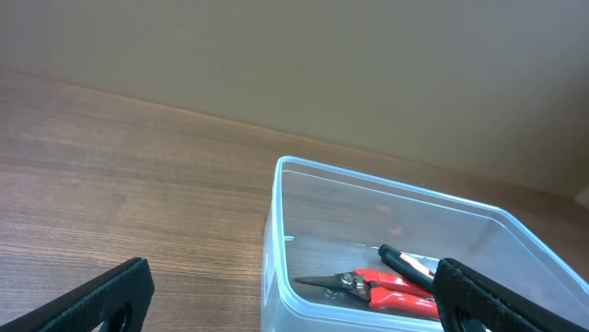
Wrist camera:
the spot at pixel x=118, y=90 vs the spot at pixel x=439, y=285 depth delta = 465 mm.
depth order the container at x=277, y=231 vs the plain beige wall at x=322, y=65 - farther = The plain beige wall.
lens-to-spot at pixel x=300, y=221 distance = 368 mm.
